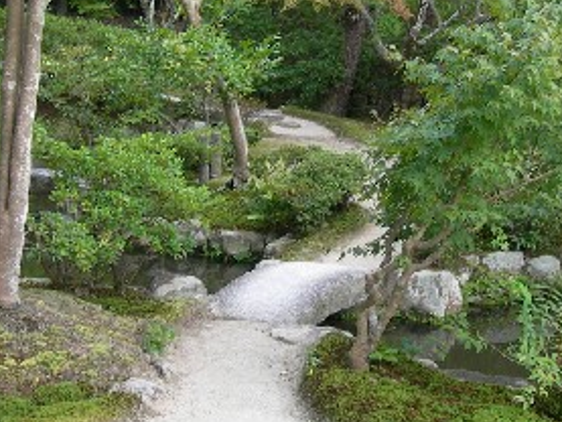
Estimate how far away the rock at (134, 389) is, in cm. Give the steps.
Endpoints: (116, 383), (158, 399)
True size ≈ 27.1 cm
Size in the image = √((158 - 116)² + (399 - 383)²) = 45 px
Focal length ≈ 910 px
Distance = focal length × true size / size in the image = 910 × 27.1 / 45 = 548.0 cm
